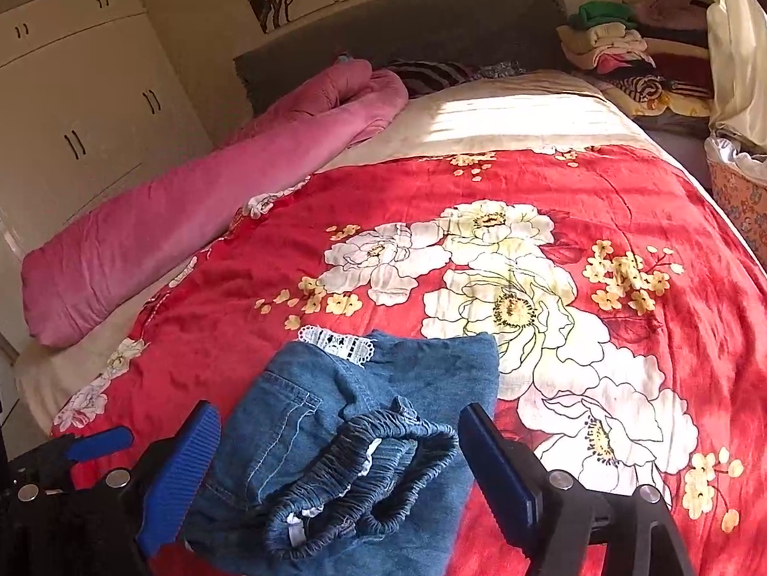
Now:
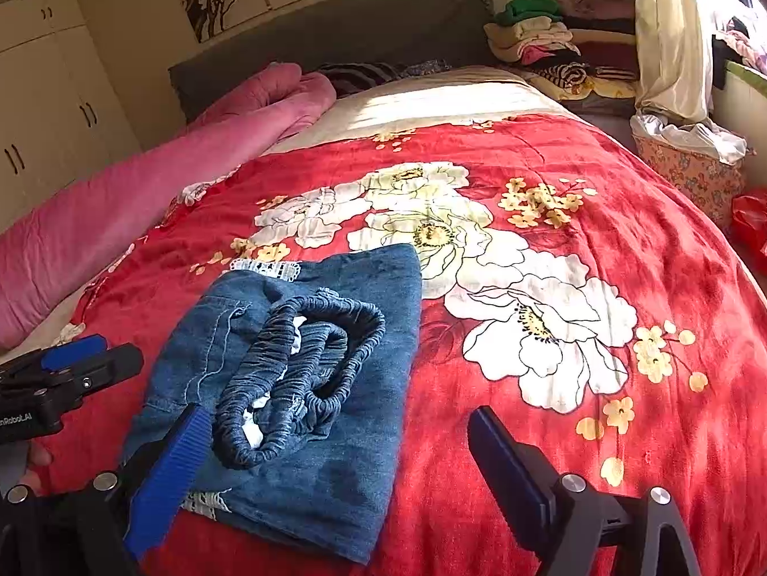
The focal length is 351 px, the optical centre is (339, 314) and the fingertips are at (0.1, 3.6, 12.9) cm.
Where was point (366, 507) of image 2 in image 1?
out of view
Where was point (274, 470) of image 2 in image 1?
[330, 562]
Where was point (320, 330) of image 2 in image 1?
[391, 456]
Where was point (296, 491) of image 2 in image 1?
out of view
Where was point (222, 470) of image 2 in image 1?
[275, 566]
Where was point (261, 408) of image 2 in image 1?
[311, 517]
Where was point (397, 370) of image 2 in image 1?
[461, 486]
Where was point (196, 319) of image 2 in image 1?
[262, 406]
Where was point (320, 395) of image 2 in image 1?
[379, 514]
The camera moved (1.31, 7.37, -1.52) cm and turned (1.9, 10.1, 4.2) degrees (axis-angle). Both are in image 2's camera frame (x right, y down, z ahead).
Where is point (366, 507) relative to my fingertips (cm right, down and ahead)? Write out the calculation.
Same point in image 1: out of view, so can't triangulate
Depth ≈ 15.7 cm
Right of the camera ≈ 1.4 cm
Down from the camera ≈ 9.6 cm
Offset = (right, down, depth) - fingertips = (1.4, 9.6, 15.7) - (0.1, 3.6, 12.9) = (1.3, 6.0, 2.8) cm
Between the fingers? no
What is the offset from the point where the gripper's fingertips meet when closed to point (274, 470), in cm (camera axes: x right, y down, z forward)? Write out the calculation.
Same point in image 1: (330, 562)
Lens distortion: too large to triangulate
Depth ≈ 19.1 cm
Right of the camera ≈ -3.9 cm
Down from the camera ≈ 9.2 cm
Offset = (right, down, depth) - fingertips = (-3.9, 9.2, 19.1) - (0.1, 3.6, 12.9) = (-4.0, 5.6, 6.2) cm
Between the fingers? no
